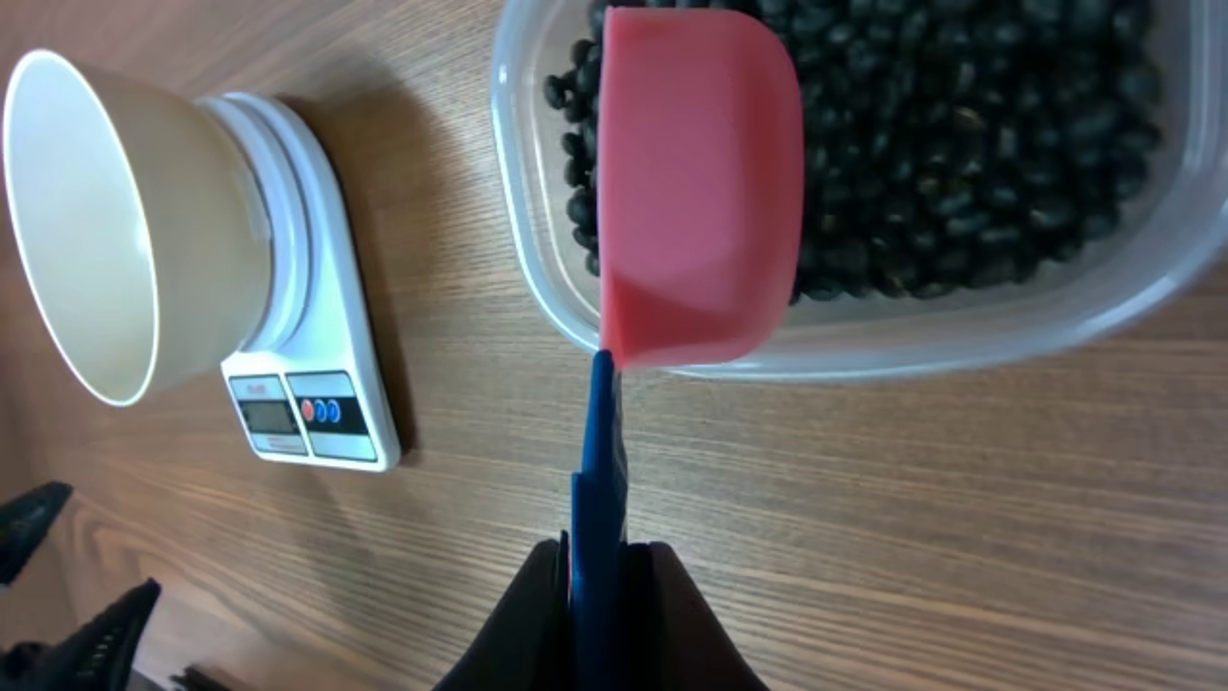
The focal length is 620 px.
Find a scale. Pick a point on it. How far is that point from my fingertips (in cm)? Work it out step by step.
Where the fingertips would meet: at (606, 573), depth ≈ 9.5 cm
Scale: at (304, 384), depth ≈ 36.3 cm
Forward = object depth - fingertip depth = 36.3 - 9.5 = 26.8 cm
Right of the fingertips ≈ -17.7 cm
Down from the fingertips ≈ -1.1 cm
Distance = √(forward² + right² + down²) = √(26.8² + (-17.7)² + (-1.1)²) = 32.1 cm
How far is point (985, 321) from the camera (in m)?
0.129
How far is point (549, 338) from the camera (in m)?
0.281
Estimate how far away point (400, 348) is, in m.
0.342
